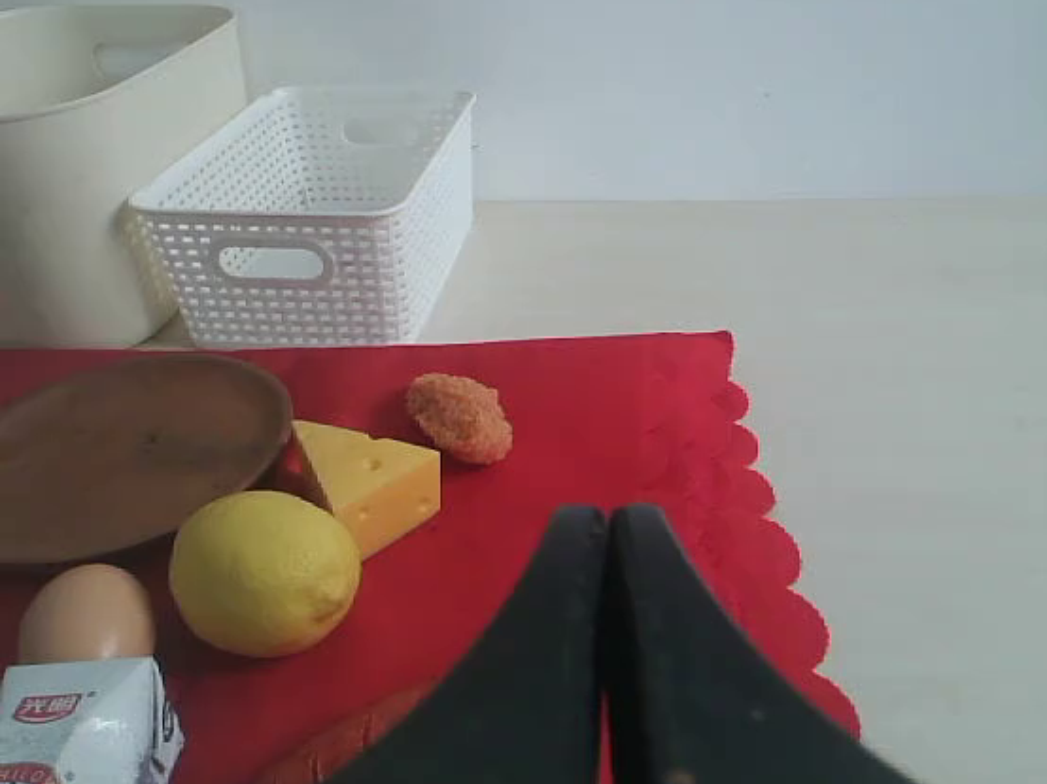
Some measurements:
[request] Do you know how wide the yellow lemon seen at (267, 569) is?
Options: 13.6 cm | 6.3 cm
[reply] 6.3 cm
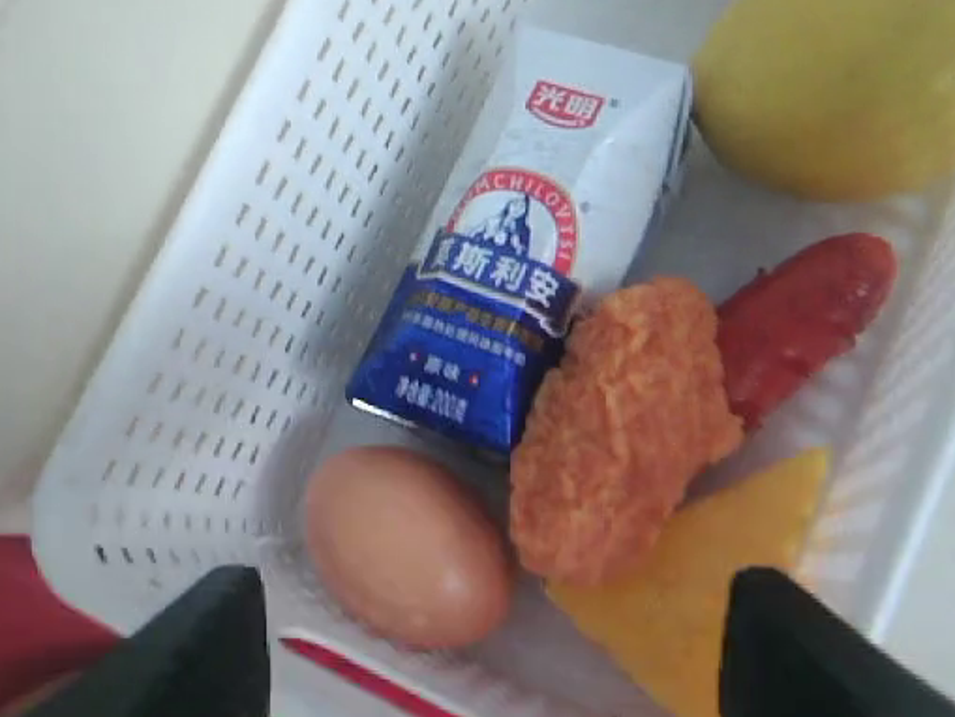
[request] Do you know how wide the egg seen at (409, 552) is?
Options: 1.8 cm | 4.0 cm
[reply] 4.0 cm
